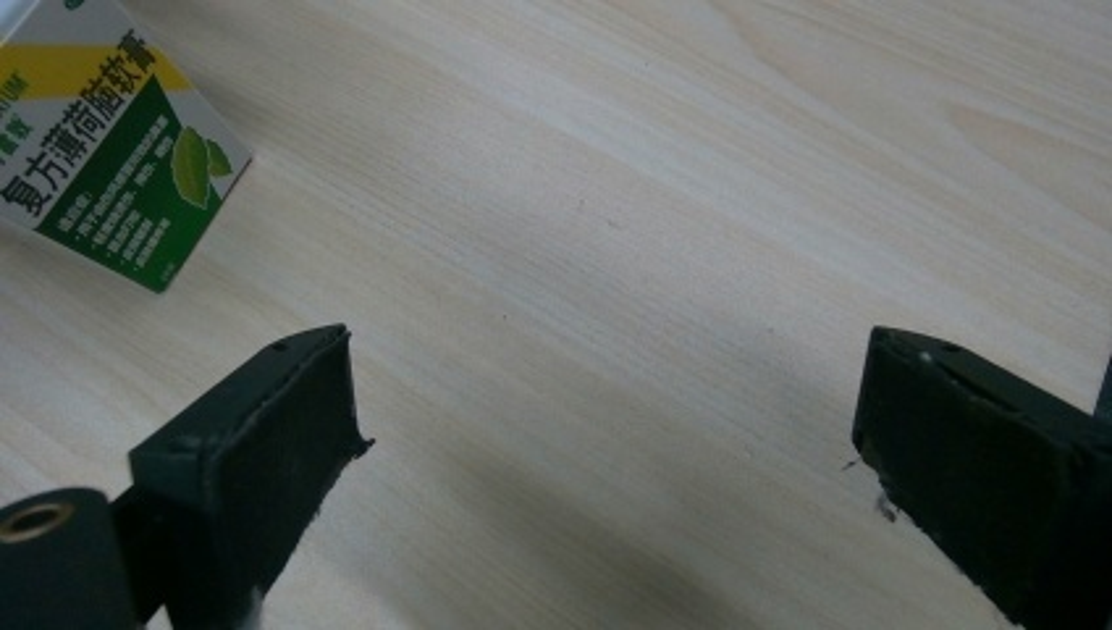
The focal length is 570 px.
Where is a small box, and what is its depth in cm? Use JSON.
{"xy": [124, 158], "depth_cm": 12.2}
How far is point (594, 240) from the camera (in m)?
0.150
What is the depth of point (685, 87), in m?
0.165
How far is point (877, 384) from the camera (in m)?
0.087
